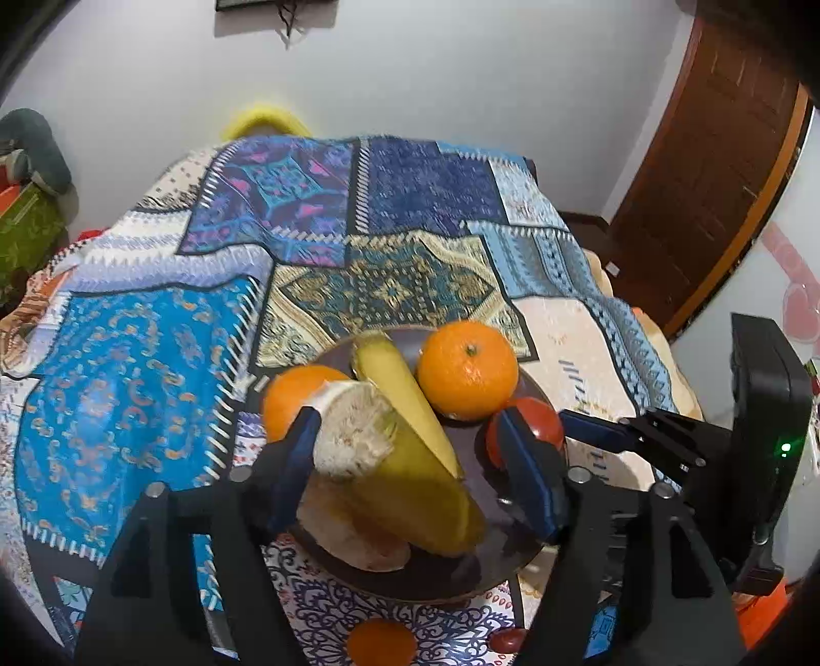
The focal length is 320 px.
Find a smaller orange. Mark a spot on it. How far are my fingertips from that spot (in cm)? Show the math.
Where the fingertips would meet: pixel (410, 412), depth ≈ 13.1 cm
Smaller orange: pixel (468, 366), depth ≈ 18.6 cm
Ahead = object depth - fingertip depth = 18.6 - 13.1 = 5.5 cm
Right of the fingertips ≈ 3.4 cm
Down from the fingertips ≈ -1.3 cm
Distance = sqrt(ahead^2 + right^2 + down^2) = sqrt(5.5^2 + 3.4^2 + (-1.3)^2) = 6.6 cm
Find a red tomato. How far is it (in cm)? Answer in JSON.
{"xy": [542, 419], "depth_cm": 16.9}
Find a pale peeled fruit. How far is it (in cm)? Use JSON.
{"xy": [377, 361], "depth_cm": 19.9}
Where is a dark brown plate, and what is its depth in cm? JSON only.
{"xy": [428, 579], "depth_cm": 13.2}
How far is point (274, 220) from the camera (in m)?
0.31
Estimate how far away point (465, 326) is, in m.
0.20
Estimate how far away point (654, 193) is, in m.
1.38
